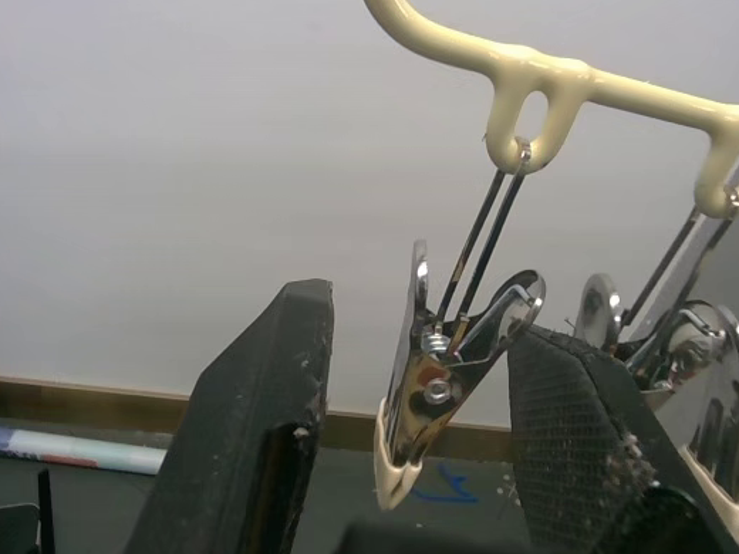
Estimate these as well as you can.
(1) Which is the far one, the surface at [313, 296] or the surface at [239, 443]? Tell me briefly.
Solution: the surface at [313, 296]
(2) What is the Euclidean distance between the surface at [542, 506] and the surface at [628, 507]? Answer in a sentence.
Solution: It's about 0.019 m.
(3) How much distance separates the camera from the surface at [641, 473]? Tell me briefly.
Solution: 0.063 m from the camera.
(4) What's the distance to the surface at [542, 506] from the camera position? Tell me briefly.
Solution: 0.078 m, roughly.
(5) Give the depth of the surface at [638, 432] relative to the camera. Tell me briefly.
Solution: 0.068 m, roughly.
